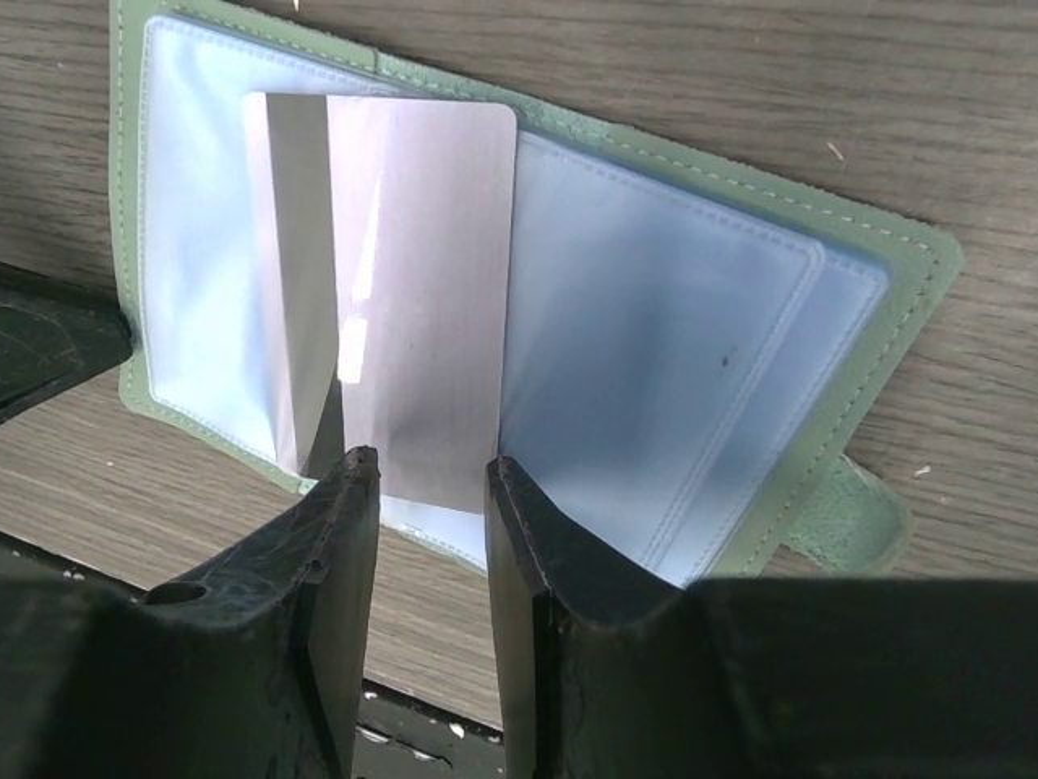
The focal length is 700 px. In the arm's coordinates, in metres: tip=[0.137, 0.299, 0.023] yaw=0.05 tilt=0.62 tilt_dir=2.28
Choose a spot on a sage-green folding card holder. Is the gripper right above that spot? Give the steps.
Sage-green folding card holder: pixel (819, 503)
Spot straight below the gripper: (447, 451)
Gap right in the image ≈ 0.075 m
Gap up in the image ≈ 0.002 m
Image right, in the arm's axes = (cos(yaw), sin(yaw)) = (cos(0.05), sin(0.05)) = (0.999, 0.050)
Image up, in the arm's axes = (-sin(yaw), cos(yaw)) = (-0.050, 0.999)
Move = gap right · image right + gap up · image up = 0.075 · (0.999, 0.050) + 0.002 · (-0.050, 0.999) = (0.075, 0.006) m
Target = tip + move = (0.137, 0.299) + (0.075, 0.006) = (0.212, 0.305) m
Distance to move = √(0.075² + 0.006²) = 0.075 m
Lined up (within 0.02 m)? 0.075 ≥ 0.02, so no
